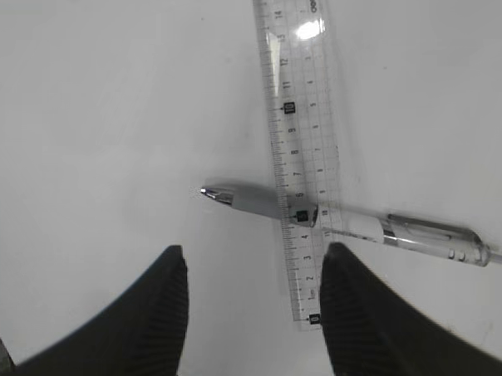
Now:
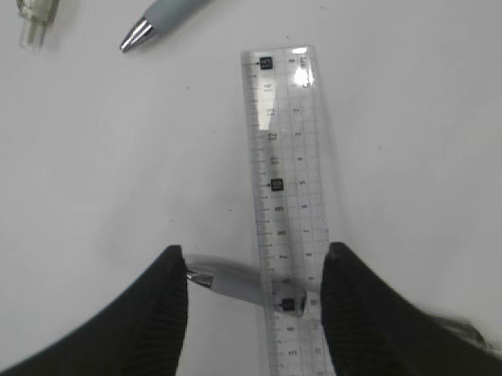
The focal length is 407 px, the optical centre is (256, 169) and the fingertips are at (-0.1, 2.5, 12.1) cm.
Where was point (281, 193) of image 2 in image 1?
[294, 115]
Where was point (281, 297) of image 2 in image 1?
[295, 210]
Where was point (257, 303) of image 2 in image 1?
[273, 216]
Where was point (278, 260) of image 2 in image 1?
[291, 177]
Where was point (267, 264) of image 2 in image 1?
[281, 181]
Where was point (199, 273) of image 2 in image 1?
[220, 192]
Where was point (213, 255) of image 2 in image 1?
[232, 175]
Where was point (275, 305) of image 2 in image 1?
[290, 217]
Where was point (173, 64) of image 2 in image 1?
out of view
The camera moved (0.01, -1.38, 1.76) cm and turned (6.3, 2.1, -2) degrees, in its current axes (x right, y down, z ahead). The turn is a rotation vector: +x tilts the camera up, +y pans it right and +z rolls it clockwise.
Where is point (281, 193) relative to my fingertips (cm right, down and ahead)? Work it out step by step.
Match in image 1: (294, 115)
Lens distortion: small
Corrected for the turn = (294, 115) rotated by (-6.3, -2.1, 2) degrees = (280, 161)
Parallax in y = 161 - 193 = -32 px
Pixels from centre = 161 - 169 = -8 px
Depth = (focal length * move down - pixels from centre * move ahead) / parallax = (407 * (-1.38) - (-8) * 1.76) / (-32) = (-561.66 - (-14.08)) / (-32) = -547.58 / (-32) = 17.1 cm
Right of the camera = (x - centre x) * depth / focal length = (281 - 256) * 17.1 / 407 = 1.1 cm
Down from the camera = (y - centre y) * depth / focal length = (193 - 169) * 17.1 / 407 = 1.0 cm
Offset = (right, down, depth) - fingertips = (1.1, 1.0, 17.1) - (-0.1, 2.5, 12.1) = (1.2, -1.5, 5.0) cm
Is that point where the fingertips would close? no
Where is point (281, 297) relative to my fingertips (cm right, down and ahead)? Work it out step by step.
Match in image 1: (295, 210)
Lens distortion: small
Corrected for the turn = (295, 210) rotated by (-6.3, -2.1, 2) degrees = (278, 257)
Parallax in y = 257 - 297 = -40 px
Pixels from centre = 257 - 169 = 88 px
Depth = (focal length * move down - pixels from centre * move ahead) / parallax = (407 * (-1.38) - 88 * 1.76) / (-40) = (-561.66 - 154.88) / (-40) = -716.54 / (-40) = 17.9 cm
Right of the camera = (x - centre x) * depth / focal length = (281 - 256) * 17.9 / 407 = 1.1 cm
Down from the camera = (y - centre y) * depth / focal length = (297 - 169) * 17.9 / 407 = 5.6 cm
Offset = (right, down, depth) - fingertips = (1.1, 5.6, 17.9) - (-0.1, 2.5, 12.1) = (1.2, 3.1, 5.8) cm
Is that point where the fingertips would close? no
